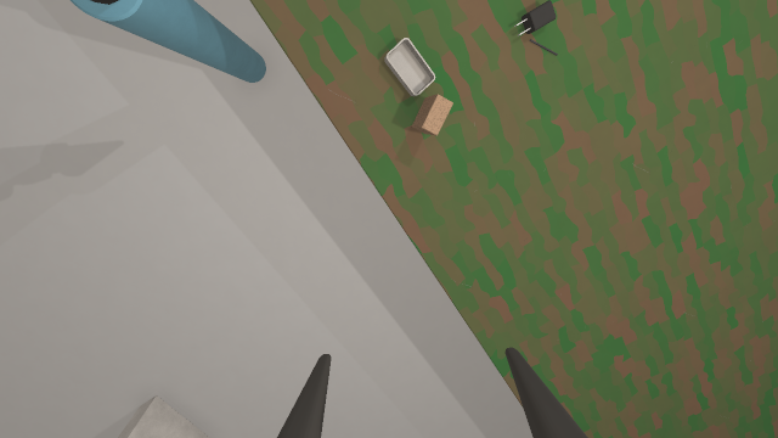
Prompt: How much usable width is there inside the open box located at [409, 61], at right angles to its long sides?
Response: 0.03m.

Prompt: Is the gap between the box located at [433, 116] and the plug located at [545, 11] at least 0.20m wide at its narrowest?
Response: No.

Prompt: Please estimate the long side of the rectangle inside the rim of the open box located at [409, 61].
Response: 0.06m.

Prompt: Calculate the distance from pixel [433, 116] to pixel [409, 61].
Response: 0.10m.

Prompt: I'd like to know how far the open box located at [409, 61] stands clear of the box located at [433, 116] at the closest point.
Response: 0.01m.

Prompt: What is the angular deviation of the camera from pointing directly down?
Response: 19°.

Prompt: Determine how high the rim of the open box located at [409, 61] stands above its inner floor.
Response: 0.02m.

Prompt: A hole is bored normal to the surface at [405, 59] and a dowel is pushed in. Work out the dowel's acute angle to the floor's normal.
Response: 1°.

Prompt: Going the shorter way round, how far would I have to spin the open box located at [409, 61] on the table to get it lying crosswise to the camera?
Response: 49°.

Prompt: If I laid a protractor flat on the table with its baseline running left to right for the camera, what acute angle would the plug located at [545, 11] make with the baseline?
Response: 29°.

